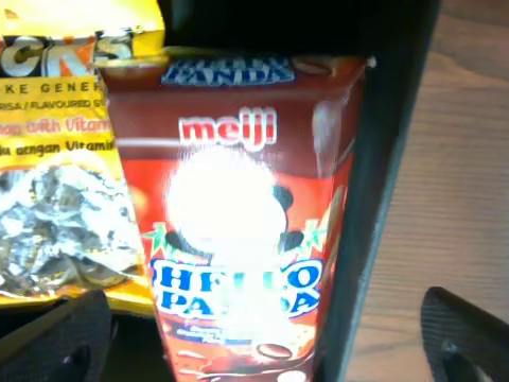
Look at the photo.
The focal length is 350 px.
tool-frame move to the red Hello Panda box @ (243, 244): 0.2 inches to the left, 0.5 inches up, 0.6 inches forward
